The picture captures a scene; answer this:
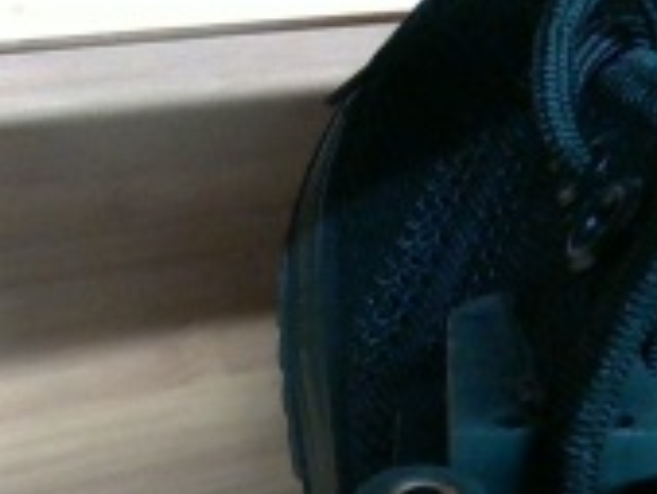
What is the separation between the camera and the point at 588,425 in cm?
7.7

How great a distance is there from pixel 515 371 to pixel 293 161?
19.4cm

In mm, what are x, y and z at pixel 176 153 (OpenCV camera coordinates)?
(-46, -28, 275)

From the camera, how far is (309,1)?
0.334 metres

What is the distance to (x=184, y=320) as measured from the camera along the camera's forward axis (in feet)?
0.763

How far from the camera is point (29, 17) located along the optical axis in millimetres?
313

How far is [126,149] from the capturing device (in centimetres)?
27.5

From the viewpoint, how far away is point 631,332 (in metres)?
0.081

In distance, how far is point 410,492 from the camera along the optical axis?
0.072 m

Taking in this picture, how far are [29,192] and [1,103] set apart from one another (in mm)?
42

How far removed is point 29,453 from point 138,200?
85 mm

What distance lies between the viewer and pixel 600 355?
0.265ft

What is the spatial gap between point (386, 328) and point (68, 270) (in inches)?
5.62

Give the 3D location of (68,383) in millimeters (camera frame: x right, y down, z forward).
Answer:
(-64, 34, 218)

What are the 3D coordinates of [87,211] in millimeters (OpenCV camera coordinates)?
(-68, -9, 257)

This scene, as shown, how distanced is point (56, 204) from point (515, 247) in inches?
7.08

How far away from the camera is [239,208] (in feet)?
0.858

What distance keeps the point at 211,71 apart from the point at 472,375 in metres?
0.232
